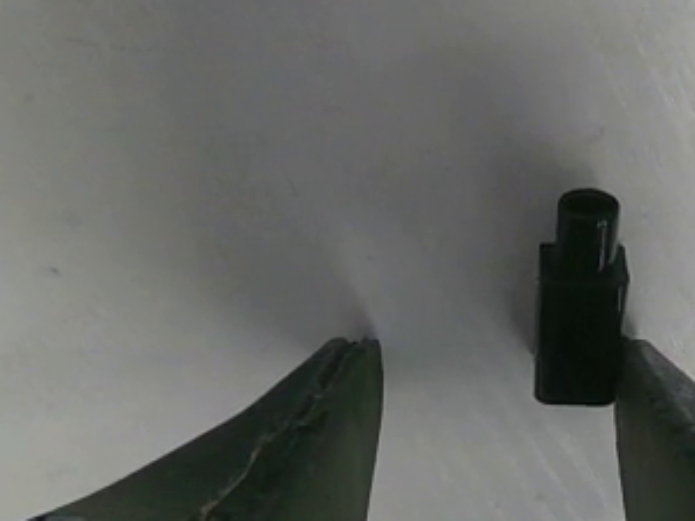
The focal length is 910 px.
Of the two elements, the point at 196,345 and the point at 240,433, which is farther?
the point at 196,345

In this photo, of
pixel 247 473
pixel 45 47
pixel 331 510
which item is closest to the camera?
pixel 247 473

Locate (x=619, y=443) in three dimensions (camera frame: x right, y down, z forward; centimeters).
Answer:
(4.3, 2.9, 14.1)

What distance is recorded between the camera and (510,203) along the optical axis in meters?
0.135

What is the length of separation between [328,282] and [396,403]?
2.7 cm

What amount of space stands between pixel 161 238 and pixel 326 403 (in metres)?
0.050

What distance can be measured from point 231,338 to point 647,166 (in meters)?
0.074

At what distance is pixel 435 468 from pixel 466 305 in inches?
1.45

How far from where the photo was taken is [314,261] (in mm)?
147

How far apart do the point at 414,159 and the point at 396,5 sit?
23mm

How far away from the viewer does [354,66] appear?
0.128 metres

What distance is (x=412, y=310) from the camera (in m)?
0.148

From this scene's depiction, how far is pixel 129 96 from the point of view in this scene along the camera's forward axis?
0.448 ft

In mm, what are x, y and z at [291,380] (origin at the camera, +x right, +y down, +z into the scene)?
(-7, 16, 122)

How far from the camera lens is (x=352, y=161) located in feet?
0.446

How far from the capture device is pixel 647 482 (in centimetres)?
11.0

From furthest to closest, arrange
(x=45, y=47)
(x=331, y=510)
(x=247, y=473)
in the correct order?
(x=45, y=47) → (x=331, y=510) → (x=247, y=473)

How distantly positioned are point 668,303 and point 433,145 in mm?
46

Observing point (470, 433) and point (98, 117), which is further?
point (470, 433)

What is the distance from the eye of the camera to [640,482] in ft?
0.384

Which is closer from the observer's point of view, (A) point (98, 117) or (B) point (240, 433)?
(B) point (240, 433)

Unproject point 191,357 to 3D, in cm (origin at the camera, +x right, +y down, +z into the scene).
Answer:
(-2.6, 1.6, 16.1)

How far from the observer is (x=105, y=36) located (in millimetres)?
132
